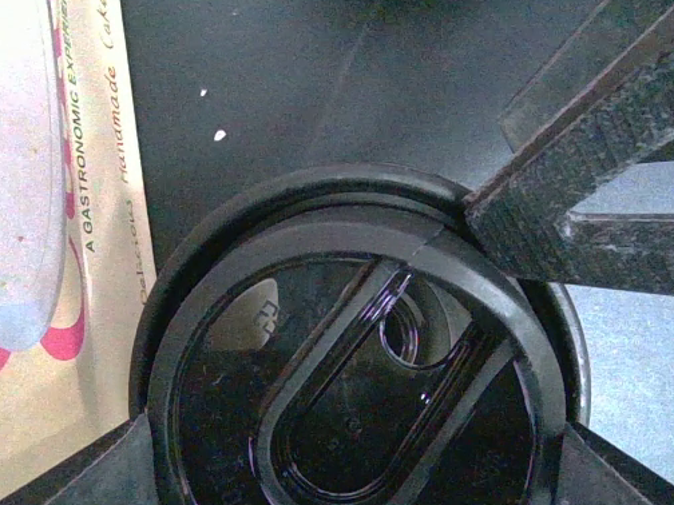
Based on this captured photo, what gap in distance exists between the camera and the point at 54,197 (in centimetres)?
12.6

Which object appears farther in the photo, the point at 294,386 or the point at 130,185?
the point at 130,185

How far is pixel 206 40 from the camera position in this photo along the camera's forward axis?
7.95 inches

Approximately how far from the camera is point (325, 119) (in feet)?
0.652

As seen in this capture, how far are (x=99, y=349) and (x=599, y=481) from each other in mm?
129

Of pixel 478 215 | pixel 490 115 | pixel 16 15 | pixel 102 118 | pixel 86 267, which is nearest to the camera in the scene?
pixel 478 215

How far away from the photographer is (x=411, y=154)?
7.75 inches

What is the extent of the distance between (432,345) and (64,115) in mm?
113

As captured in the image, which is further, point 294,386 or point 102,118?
point 102,118

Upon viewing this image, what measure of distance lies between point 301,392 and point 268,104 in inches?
5.48

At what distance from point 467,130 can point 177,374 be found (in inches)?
5.81

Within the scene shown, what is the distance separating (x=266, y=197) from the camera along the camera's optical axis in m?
0.096

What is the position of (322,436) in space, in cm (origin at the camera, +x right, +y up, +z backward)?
(-0.2, -3.2, -9.1)

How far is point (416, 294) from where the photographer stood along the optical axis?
89mm

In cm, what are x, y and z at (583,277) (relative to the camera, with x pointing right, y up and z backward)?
(3.9, -0.4, -8.2)

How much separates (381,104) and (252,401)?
0.455 feet

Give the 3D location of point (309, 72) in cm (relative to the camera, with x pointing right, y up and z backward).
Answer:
(-1.0, 6.8, -20.0)

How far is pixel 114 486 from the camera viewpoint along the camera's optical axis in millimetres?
67

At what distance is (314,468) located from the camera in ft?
0.298

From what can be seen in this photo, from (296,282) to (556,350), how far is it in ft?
0.163

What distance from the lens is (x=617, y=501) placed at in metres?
0.064

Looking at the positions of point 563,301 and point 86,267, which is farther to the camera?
point 86,267

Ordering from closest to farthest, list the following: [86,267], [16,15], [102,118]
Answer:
[16,15] → [86,267] → [102,118]
